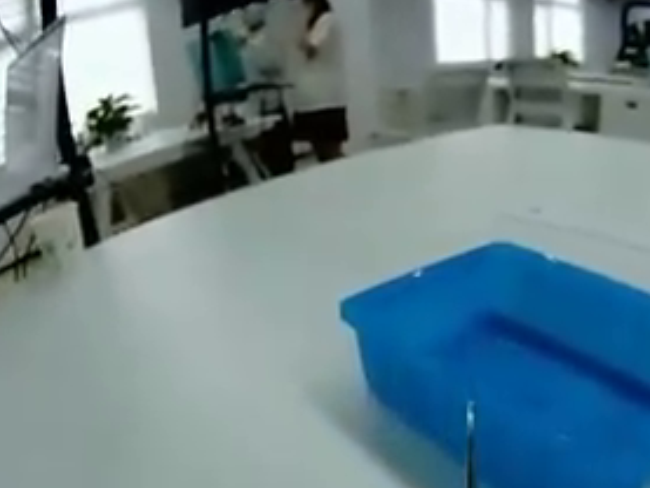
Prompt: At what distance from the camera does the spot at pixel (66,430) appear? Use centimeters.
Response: 28.1 centimeters

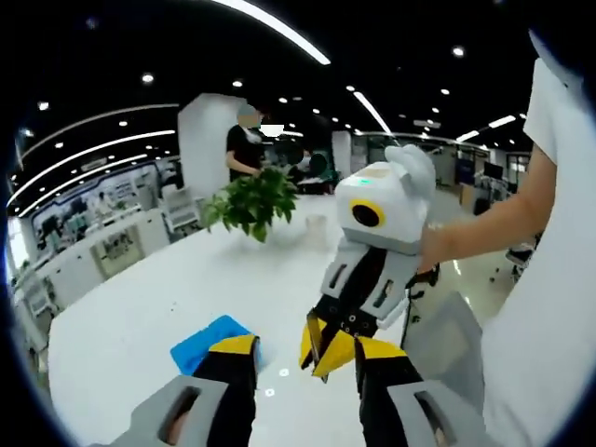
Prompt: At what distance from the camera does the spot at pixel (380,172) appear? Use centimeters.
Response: 13.5 centimeters

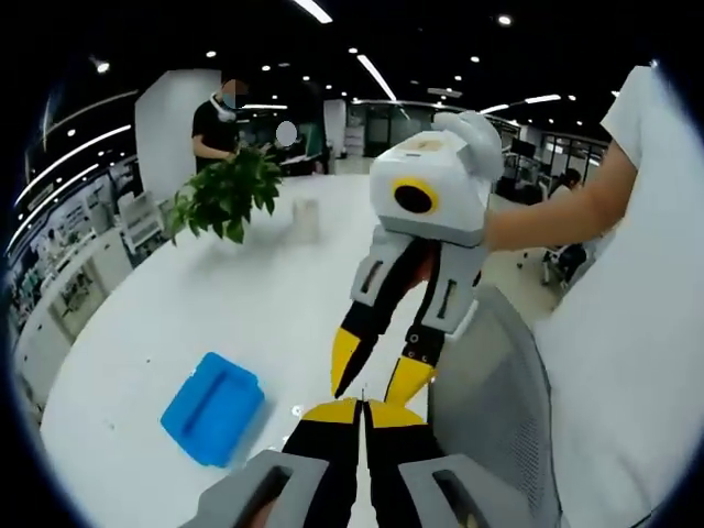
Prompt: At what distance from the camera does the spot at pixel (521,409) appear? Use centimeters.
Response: 21.3 centimeters

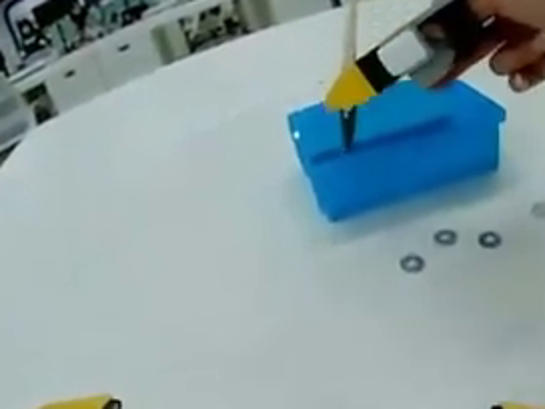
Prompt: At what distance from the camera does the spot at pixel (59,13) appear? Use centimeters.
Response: 454.6 centimeters

